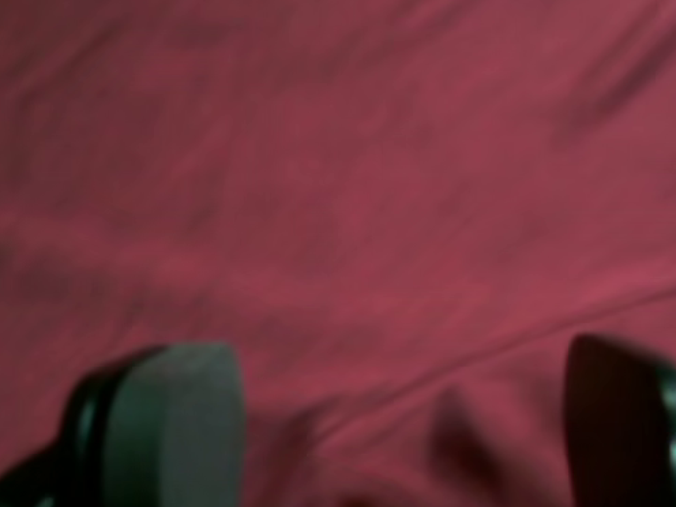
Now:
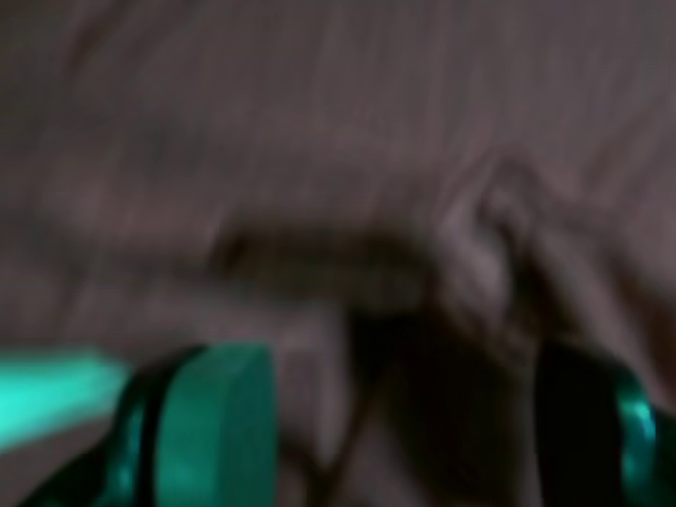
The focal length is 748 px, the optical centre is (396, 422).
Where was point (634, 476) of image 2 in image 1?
on the gripper
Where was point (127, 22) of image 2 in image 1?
out of view
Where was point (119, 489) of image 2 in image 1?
on the gripper
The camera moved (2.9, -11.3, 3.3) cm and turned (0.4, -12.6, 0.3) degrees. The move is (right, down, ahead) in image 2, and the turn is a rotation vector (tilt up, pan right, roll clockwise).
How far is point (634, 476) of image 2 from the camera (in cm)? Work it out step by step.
Match in image 1: it moves with the camera, so can't triangulate
Depth by eye ≈ 8.4 cm
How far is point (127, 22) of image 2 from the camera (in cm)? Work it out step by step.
Match in image 1: out of view, so can't triangulate
Depth by eye ≈ 19.1 cm
